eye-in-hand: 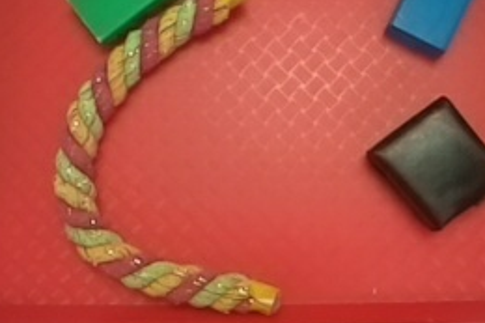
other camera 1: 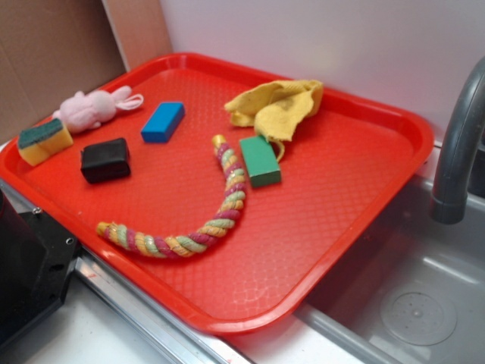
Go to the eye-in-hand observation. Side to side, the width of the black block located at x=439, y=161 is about 44 mm.
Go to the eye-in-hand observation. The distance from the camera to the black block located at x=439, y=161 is 274 mm.
